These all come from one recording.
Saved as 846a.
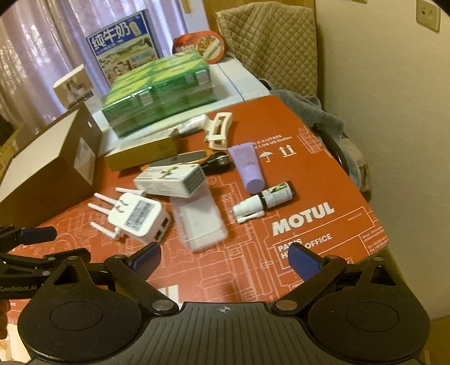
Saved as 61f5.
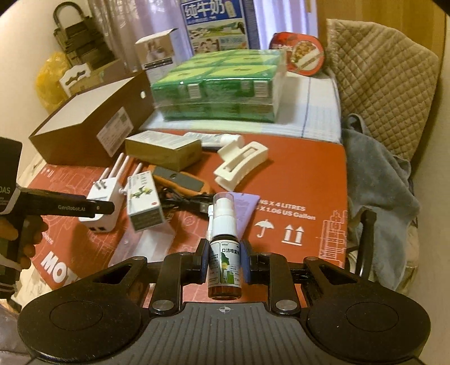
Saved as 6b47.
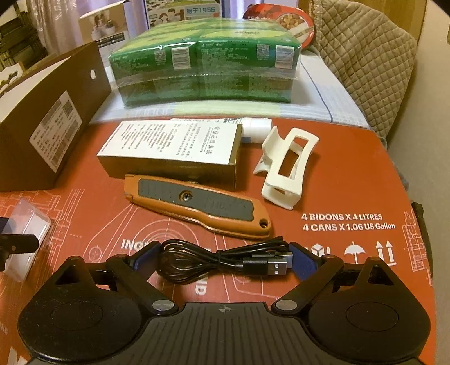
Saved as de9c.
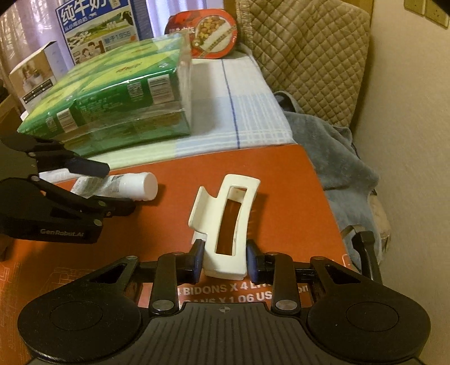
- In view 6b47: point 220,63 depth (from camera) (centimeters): 23.4
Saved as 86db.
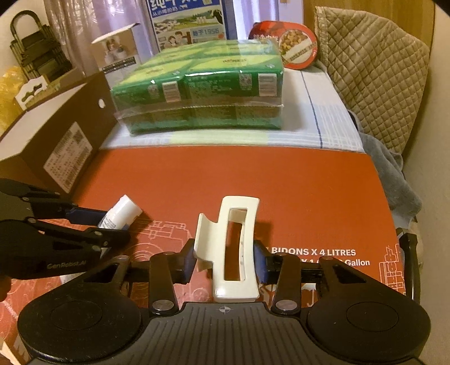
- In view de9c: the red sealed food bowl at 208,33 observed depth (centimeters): 38.0
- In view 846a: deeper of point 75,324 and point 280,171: point 280,171
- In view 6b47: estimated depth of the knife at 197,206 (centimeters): 16.5
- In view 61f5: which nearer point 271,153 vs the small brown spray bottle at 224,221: small brown spray bottle at 224,221
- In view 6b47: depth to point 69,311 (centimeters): 4.3
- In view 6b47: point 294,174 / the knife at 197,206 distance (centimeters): 8.6
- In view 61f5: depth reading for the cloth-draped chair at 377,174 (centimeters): 49.3
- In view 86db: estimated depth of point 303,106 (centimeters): 33.4
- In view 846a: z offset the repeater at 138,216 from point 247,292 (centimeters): 5.2
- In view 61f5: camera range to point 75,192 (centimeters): 37.0
